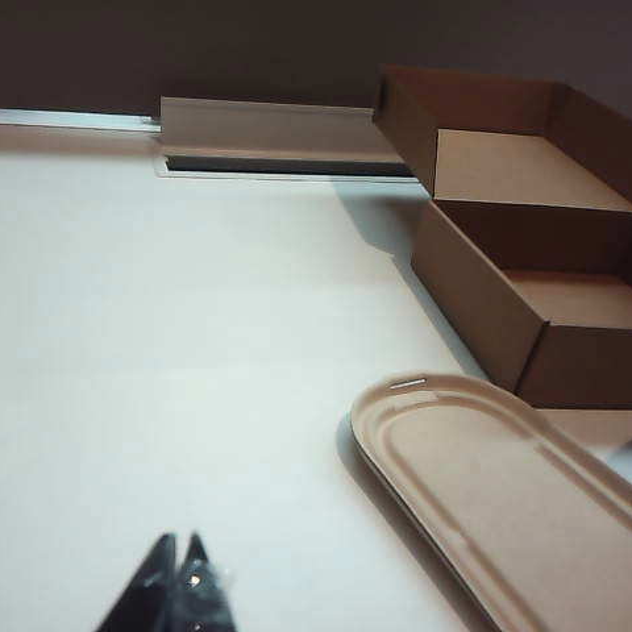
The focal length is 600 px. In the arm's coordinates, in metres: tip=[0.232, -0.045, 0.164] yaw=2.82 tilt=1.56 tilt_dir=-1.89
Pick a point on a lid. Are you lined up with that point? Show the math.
Lid: pixel (536, 526)
Going straight down, the gripper lands: below the image
Offset right in the image ≈ 0.166 m
Offset up in the image ≈ 0.145 m
Image right, in the arm's axes = (cos(yaw), sin(yaw)) = (cos(2.82), sin(2.82)) = (-0.949, 0.316)
Image up, in the arm's axes = (-sin(yaw), cos(yaw)) = (-0.316, -0.949)
Move = offset right × image right + offset up × image up = 0.166 × (-0.949, 0.316) + 0.145 × (-0.316, -0.949) = (-0.203, -0.085) m
Target = tip + move = (0.232, -0.045) + (-0.203, -0.085) = (0.029, -0.130) m
Length of the move = √((-0.203)² + (-0.085)²) = 0.220 m
Lined up (within 0.02 m)? 0.220 ≥ 0.02, so no
